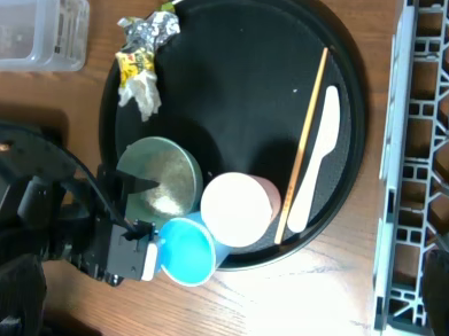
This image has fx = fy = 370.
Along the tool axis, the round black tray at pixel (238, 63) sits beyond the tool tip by 408 millimetres.
